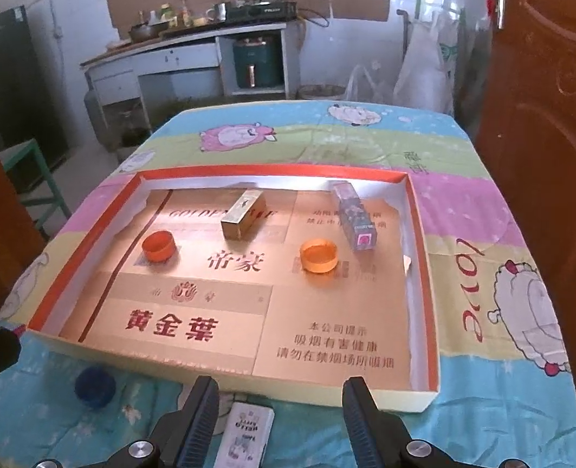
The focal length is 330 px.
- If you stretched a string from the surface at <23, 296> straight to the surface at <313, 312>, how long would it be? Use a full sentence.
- Going straight from the surface at <23, 296> to the surface at <313, 312> covers 29.8 cm.
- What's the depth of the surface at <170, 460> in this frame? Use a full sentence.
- Relative to the camera, the surface at <170, 460> sits at a depth of 6.4 cm.
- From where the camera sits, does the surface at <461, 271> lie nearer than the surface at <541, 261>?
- Yes.
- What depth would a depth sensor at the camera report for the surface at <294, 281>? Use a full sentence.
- The range from the camera to the surface at <294, 281> is 25.5 cm.
